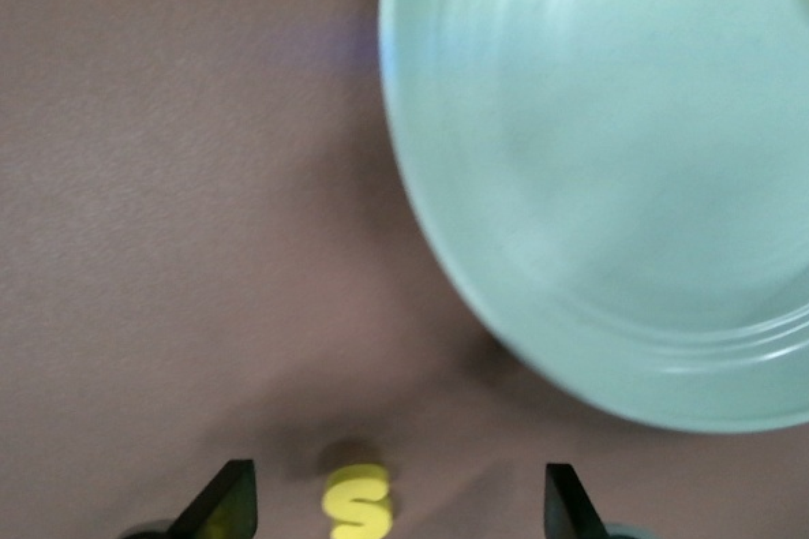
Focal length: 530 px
The displacement from the fingertips to the glossy green plate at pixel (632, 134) in the end-effector frame is 2.6 inches right, 4.1 inches up and 0.2 inches back.
